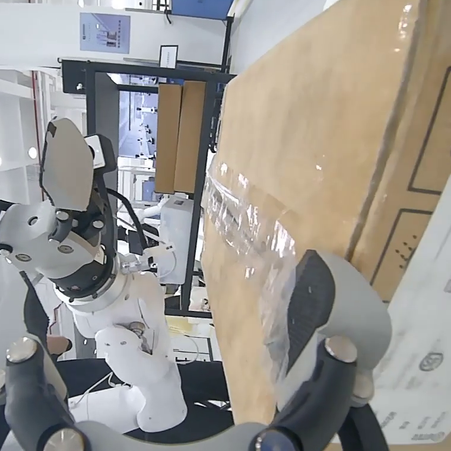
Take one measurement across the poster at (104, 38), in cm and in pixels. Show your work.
Physical size ≈ 40.9 cm
Edges: (103, 52), (106, 13)
Size in pixels = √((106 - 103)² + (52 - 13)²) = 39 px
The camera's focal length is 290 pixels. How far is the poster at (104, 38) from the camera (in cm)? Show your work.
Depth = focal length · physical size / size in pixels = 290 · 40.9 / 39 = 304.1 cm
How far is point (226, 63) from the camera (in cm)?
313.1
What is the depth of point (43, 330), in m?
0.10
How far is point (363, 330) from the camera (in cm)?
7.9
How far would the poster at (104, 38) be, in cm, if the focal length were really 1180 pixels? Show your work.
Depth = focal length · physical size / size in pixels = 1180 · 40.9 / 39 = 1237.5 cm
